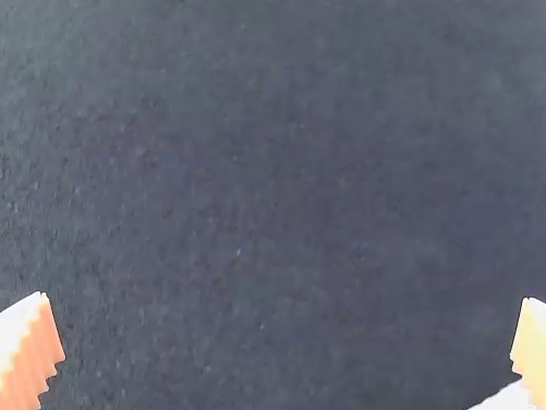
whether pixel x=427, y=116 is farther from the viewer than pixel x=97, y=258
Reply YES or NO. YES.
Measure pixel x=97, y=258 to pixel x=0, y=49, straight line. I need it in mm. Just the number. 165
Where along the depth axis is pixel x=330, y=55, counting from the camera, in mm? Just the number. 368
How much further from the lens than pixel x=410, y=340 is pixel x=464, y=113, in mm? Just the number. 82
